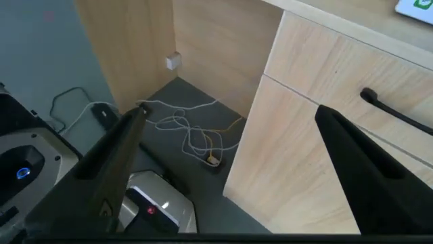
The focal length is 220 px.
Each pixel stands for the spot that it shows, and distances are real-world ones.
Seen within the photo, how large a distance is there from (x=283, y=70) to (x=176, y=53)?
111.6 cm

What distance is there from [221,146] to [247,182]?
42.9 centimetres

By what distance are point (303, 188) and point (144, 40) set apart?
104.3cm

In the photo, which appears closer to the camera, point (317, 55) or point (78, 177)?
point (78, 177)

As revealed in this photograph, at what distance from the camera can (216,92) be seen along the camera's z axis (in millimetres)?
1367

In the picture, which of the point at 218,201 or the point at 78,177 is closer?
the point at 78,177

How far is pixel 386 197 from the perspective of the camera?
0.241 feet

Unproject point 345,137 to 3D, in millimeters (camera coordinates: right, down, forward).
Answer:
(58, 7, 99)

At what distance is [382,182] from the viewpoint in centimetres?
7.6

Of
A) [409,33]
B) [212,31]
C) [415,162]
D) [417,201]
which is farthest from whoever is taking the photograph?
[212,31]

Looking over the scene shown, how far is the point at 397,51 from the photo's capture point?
28.5 cm

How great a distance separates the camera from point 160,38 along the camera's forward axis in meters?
1.254

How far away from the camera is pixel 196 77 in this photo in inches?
54.86

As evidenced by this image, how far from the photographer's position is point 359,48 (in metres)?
0.306

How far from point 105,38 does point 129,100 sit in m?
0.434

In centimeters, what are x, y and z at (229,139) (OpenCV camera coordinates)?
(7.7, 10.3, 126.6)

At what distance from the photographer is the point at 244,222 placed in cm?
104.5
